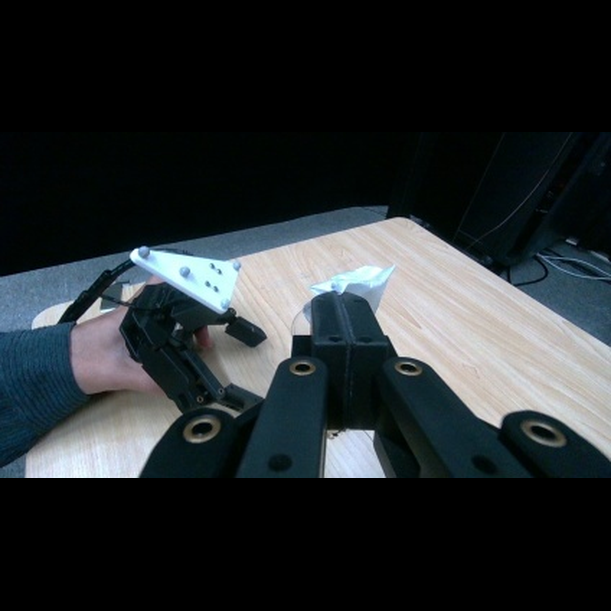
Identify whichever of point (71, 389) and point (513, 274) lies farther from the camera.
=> Point (513, 274).
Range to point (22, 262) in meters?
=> ~1.15 m.
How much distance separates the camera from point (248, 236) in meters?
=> ~1.55 m.
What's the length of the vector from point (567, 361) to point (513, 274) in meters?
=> ~1.44 m.
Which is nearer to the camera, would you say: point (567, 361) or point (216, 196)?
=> Point (567, 361).
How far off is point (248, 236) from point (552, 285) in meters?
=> ~1.51 m.
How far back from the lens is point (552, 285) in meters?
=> ~1.52 m.
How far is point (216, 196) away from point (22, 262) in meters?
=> ~0.76 m.
